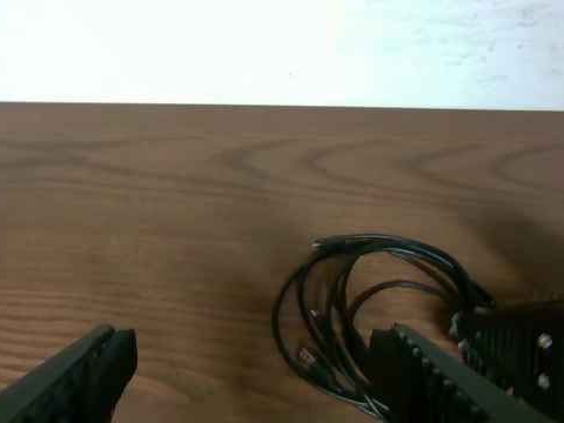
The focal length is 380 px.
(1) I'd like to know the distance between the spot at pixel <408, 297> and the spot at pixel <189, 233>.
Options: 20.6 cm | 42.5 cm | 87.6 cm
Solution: 20.6 cm
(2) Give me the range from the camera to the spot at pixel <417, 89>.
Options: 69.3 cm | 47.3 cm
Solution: 47.3 cm
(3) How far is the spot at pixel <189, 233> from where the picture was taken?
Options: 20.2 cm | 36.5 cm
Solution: 36.5 cm
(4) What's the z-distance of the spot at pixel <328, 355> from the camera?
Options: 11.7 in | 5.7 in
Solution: 11.7 in
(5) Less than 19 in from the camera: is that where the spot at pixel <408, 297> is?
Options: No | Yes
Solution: Yes
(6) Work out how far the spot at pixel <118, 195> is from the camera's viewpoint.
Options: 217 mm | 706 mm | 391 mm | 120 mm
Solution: 391 mm
